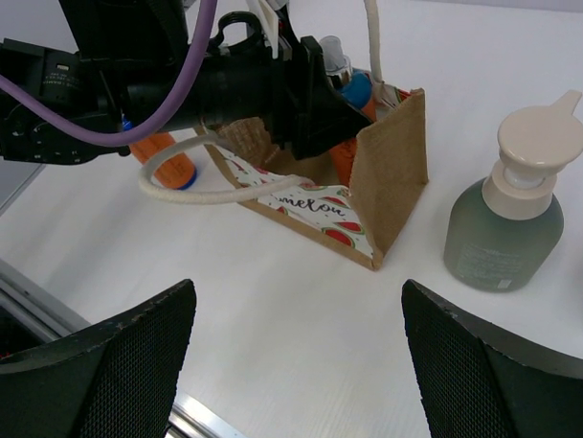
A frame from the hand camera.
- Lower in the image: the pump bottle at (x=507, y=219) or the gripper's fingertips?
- The gripper's fingertips
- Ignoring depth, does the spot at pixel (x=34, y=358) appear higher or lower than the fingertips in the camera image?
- Lower
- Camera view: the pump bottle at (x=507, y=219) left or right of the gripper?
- Right
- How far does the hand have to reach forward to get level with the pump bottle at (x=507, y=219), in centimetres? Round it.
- About 10 centimetres
